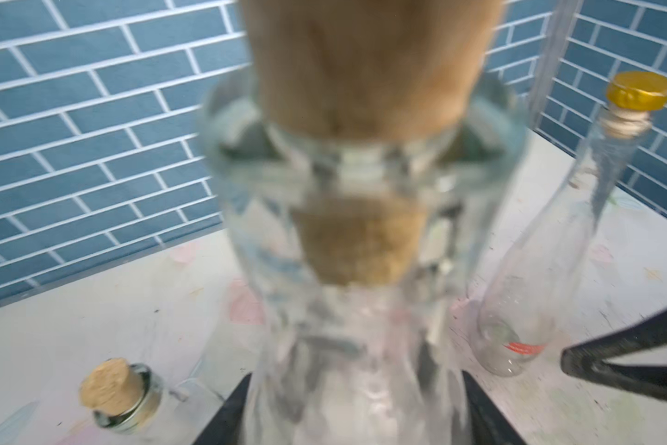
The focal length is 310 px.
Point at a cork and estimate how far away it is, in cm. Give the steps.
Location: (112, 389)
Edges: (93, 370), (129, 410)
Size in pixels = sqrt((129 - 93)^2 + (410 - 370)^2) = 54 px
Actual size: about 2.7 cm
Depth = focal length * actual size / size in pixels = 310 * 2.7 / 54 = 15.5 cm
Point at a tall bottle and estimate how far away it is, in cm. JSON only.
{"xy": [528, 294], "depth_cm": 28.5}
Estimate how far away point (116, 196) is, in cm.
51.9
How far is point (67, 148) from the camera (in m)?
0.448
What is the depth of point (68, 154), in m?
0.453
